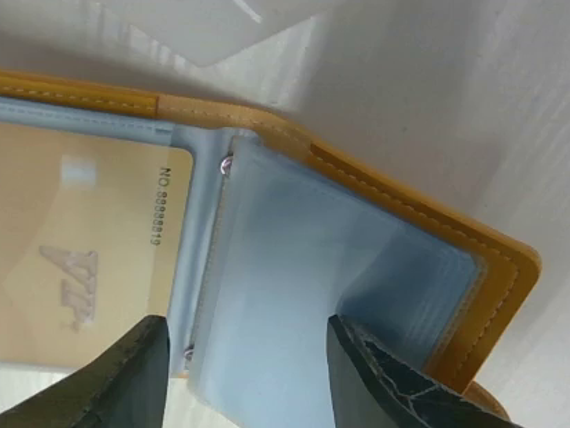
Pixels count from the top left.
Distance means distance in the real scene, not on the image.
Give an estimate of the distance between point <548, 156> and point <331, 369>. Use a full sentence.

distance from point <548, 156> to point <331, 369> is roughly 74 mm

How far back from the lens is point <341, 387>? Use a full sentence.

Point <341, 387> sits 125 mm from the camera.

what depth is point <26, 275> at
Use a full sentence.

The camera is separated from point <26, 275> by 162 mm.

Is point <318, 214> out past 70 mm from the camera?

Yes

